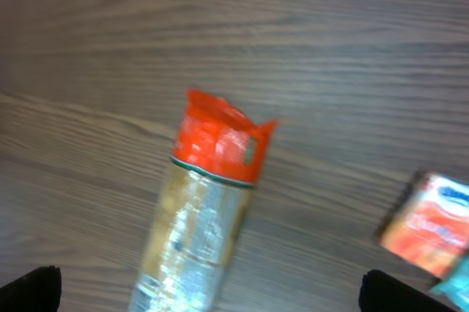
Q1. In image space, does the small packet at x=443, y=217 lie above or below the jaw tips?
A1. The small packet at x=443, y=217 appears above the jaw tips in the photo.

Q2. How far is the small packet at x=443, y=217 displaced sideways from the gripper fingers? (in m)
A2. Approximately 0.181 m to the right.

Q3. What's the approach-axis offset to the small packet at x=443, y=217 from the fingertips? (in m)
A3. About 0.136 m along the axis.

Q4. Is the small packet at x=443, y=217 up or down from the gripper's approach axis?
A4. It's down in the gripper's frame.

